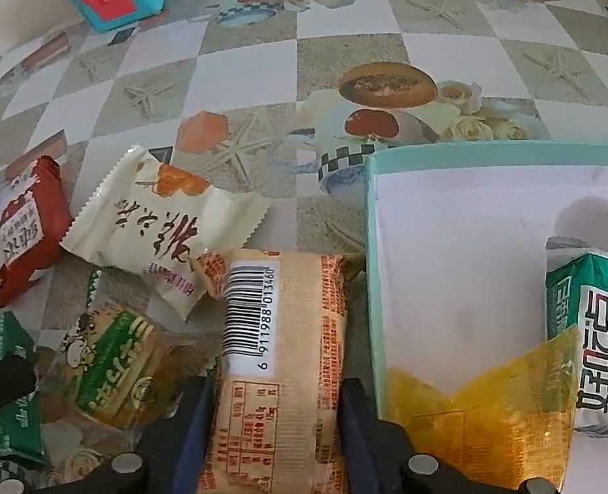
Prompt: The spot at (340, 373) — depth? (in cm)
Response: 11.1 cm

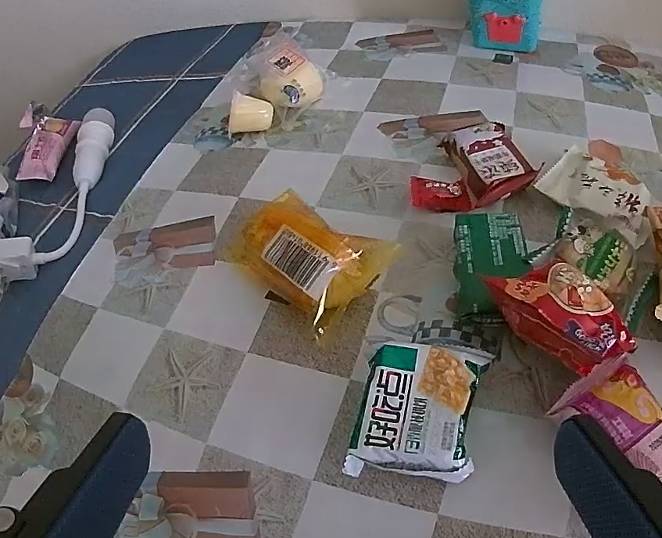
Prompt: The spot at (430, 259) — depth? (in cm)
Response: 30.6 cm

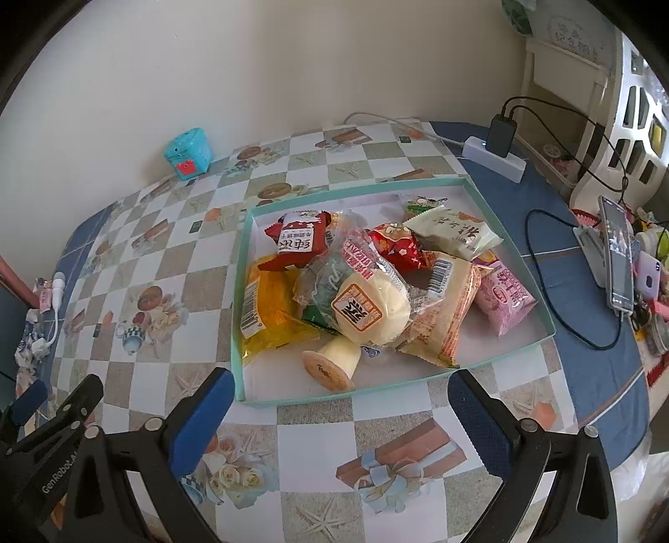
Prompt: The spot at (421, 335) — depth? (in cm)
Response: 18.8 cm

